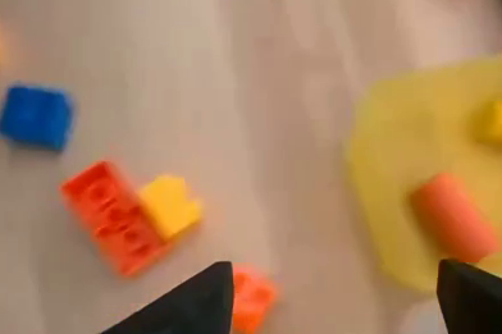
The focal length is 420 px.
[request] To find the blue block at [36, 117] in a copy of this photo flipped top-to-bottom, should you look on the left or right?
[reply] Left.
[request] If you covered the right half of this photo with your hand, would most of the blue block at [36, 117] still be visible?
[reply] Yes.
